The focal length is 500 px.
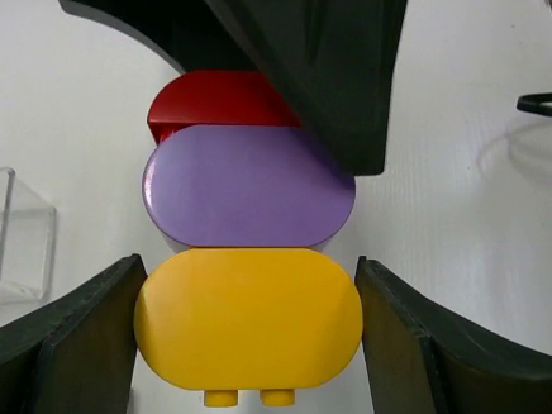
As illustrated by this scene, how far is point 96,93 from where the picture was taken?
0.416 m

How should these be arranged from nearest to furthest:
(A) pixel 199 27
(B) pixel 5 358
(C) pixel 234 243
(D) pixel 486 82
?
1. (B) pixel 5 358
2. (C) pixel 234 243
3. (A) pixel 199 27
4. (D) pixel 486 82

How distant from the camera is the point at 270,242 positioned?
13.5cm

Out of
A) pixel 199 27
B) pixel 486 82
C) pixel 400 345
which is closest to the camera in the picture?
pixel 400 345

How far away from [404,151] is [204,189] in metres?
0.270

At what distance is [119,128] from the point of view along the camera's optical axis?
0.402 m

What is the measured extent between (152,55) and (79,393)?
0.375 meters

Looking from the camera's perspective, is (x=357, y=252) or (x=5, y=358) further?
(x=357, y=252)

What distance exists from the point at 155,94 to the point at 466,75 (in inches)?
9.94

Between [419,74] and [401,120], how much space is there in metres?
0.046

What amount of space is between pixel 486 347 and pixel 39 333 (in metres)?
0.078

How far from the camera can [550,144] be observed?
1.207 feet

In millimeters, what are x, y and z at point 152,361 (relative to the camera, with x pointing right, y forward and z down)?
(-33, 130, 41)

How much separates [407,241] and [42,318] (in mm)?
288

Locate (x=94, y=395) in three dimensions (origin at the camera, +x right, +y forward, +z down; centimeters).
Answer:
(-3.9, 10.4, 4.0)

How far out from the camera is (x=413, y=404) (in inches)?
3.57

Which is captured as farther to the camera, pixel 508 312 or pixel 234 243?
pixel 508 312

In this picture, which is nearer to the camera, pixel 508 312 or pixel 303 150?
pixel 303 150

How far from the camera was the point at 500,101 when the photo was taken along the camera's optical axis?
1.259 feet

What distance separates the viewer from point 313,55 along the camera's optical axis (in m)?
0.125

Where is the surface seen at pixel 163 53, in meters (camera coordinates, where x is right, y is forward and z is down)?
(-0.046, 0.204, -0.063)

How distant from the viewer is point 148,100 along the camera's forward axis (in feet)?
1.342

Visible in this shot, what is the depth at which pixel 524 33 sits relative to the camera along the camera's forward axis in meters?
0.404
